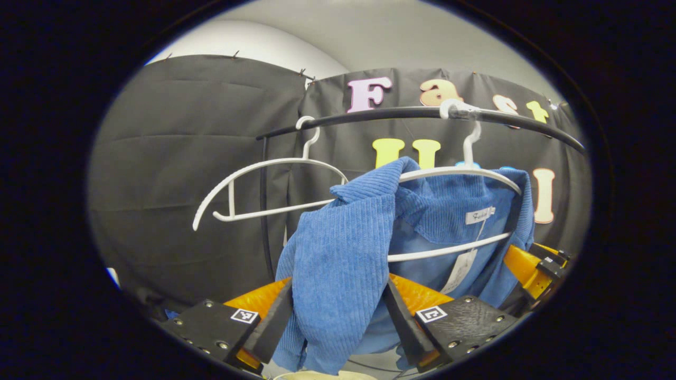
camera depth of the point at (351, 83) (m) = 0.85
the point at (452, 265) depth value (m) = 0.15
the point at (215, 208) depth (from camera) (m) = 0.69
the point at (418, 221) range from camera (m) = 0.14
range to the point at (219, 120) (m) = 0.66
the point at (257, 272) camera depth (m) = 0.83
